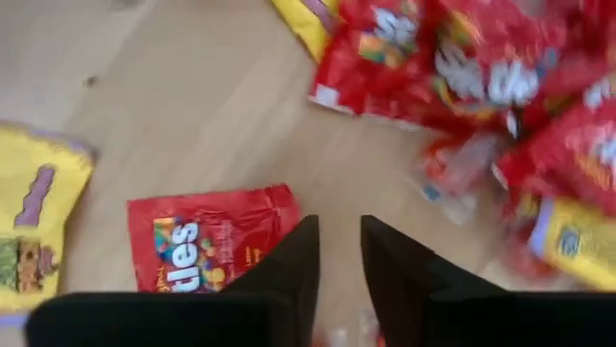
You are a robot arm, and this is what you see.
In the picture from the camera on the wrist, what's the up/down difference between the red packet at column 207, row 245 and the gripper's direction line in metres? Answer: 0.016 down
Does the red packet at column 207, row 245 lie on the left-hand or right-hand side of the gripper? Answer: left
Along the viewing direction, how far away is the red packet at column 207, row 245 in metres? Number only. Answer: 0.130
